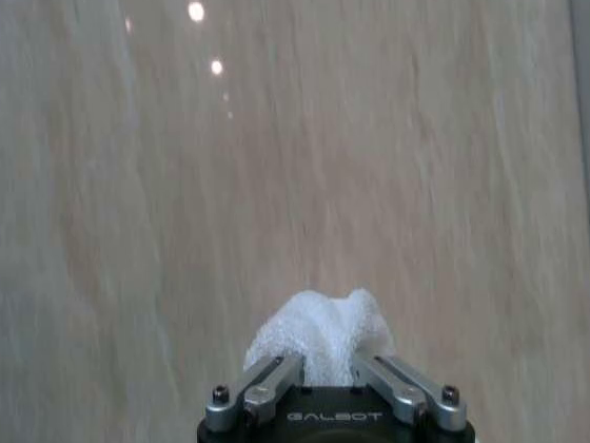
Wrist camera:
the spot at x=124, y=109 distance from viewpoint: 0.257 m
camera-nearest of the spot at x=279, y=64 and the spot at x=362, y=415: The spot at x=362, y=415
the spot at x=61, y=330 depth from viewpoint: 0.255 m
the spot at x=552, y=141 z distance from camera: 0.288 m
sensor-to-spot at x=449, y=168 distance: 0.279 m
